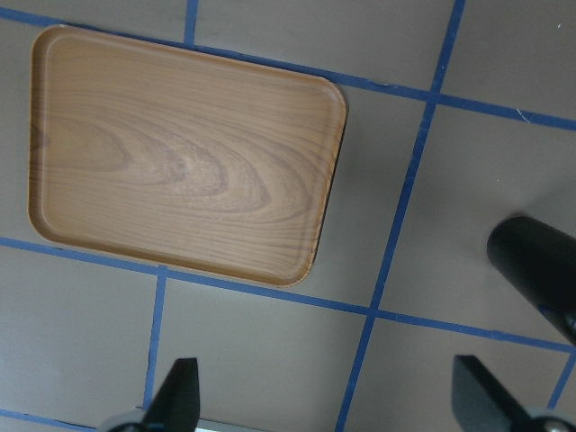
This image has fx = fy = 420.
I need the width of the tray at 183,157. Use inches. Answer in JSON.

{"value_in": 12.4}

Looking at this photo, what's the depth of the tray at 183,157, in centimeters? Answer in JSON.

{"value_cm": 43.5}

